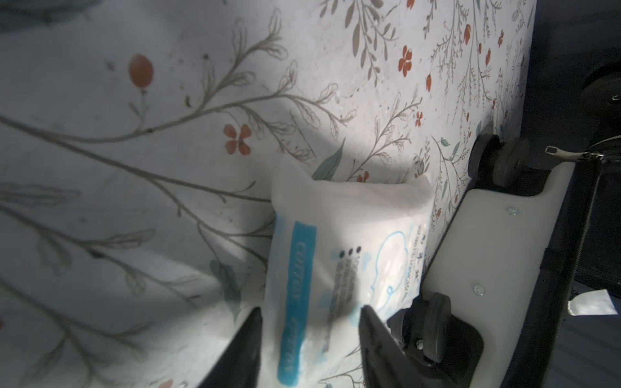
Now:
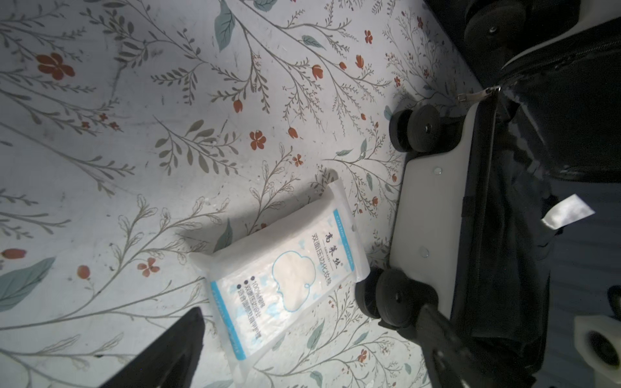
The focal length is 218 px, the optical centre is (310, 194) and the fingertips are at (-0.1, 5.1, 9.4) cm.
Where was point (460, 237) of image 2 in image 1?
[535, 289]
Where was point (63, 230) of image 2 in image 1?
out of view
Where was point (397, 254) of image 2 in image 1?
[439, 279]
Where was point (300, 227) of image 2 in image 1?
[414, 207]
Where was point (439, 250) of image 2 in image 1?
[500, 294]
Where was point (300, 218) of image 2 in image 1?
[410, 194]
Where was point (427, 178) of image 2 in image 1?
[497, 214]
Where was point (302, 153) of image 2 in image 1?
[424, 114]
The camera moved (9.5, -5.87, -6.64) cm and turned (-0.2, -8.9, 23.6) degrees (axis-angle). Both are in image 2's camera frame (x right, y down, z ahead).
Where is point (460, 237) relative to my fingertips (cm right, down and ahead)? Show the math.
Match in image 1: (535, 289)
Lens distortion: small
Corrected for the turn = (535, 289) rotated by (0.2, 8.9, -23.6) degrees = (644, 182)
Disparity in x = 644 - 460 = 184 px
Pixels from centre = 644 - 310 = 334 px
Depth = (focal length · move right - pixels from centre · move ahead) / disparity = (218 · 9.5 - 334 · (-6.64)) / 184 = (2071 - (-2217.76)) / 184 = 4288.76 / 184 = 23.3 cm
Right of the camera ≈ 16.0 cm
Down from the camera ≈ 4.3 cm
Offset = (right, down, depth) - fingertips = (16.0, 4.3, 23.3) - (-0.1, 5.1, 9.4) = (16.1, -0.8, 13.9) cm
Would closing now pinch that exact spot? no
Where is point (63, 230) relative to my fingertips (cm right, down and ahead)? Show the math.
Match in image 1: out of view, so can't triangulate
Estimated depth ≈ 13.2 cm
Right of the camera = (x - centre x) · depth / focal length = (63 - 310) · 13.2 / 218 = -15.0 cm
Down from the camera = (y - centre y) · depth / focal length = (230 - 194) · 13.2 / 218 = 2.2 cm
Offset = (right, down, depth) - fingertips = (-15.0, 2.2, 13.2) - (-0.1, 5.1, 9.4) = (-14.9, -2.9, 3.8) cm
Would closing now pinch that exact spot? no
